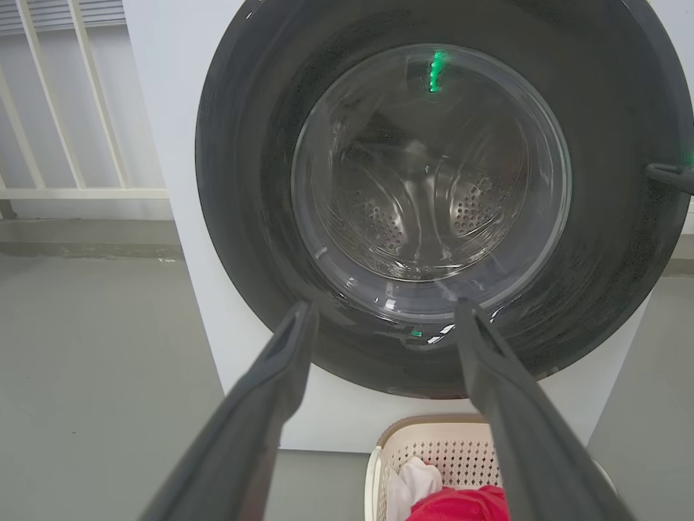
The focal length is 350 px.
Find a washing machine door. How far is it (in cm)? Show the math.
Position in the image: (615, 144)
Edge pixels: (201, 199), (688, 199)
Size in the image = 688 - 201 = 487 px
True size: about 49.4 cm
Distance = focal length * true size / size in the image = 350 * 49.4 / 487 = 35.5 cm
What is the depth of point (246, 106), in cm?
33.8
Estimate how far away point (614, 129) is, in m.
0.319
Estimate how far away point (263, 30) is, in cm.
30.2
